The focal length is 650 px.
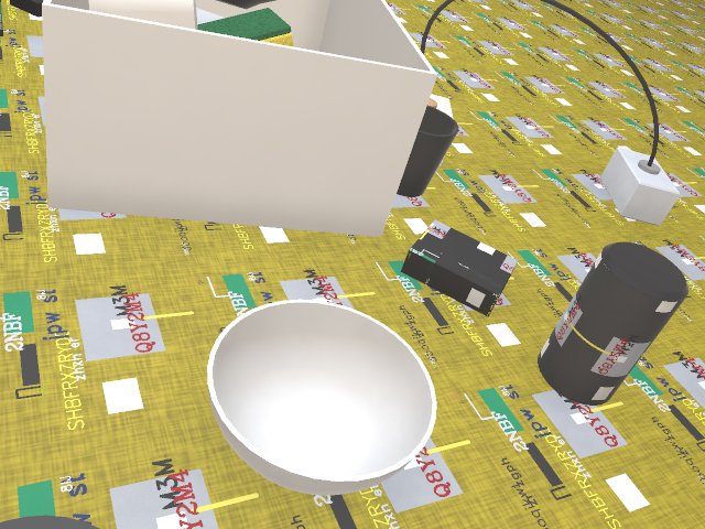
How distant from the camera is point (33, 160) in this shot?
0.593 meters

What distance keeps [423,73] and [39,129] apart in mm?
379

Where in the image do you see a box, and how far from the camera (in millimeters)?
(459, 267), 585 millimeters

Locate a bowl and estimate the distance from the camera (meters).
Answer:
[320, 396], 0.455 meters

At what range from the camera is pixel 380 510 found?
40.1 cm

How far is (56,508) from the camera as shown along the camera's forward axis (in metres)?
0.352

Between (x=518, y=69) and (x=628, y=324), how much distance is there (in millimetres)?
825

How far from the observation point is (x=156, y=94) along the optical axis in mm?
503

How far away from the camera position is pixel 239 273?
54.2 centimetres

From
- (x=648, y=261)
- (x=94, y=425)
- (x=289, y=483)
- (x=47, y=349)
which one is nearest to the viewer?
(x=289, y=483)

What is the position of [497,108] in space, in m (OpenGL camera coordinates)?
(0.223, 0.240, -1.002)

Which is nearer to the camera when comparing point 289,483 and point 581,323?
point 289,483

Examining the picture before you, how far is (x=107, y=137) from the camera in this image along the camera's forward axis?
51.7 cm

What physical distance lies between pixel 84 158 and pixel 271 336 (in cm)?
22.4

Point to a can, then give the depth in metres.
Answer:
(611, 322), 0.473 metres

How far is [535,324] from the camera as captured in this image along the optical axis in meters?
0.592

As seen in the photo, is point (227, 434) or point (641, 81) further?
point (641, 81)

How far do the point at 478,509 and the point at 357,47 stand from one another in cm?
52.4

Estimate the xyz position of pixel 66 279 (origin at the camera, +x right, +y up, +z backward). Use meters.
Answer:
(-0.214, -0.011, -0.487)

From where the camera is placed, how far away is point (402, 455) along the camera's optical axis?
1.295 feet
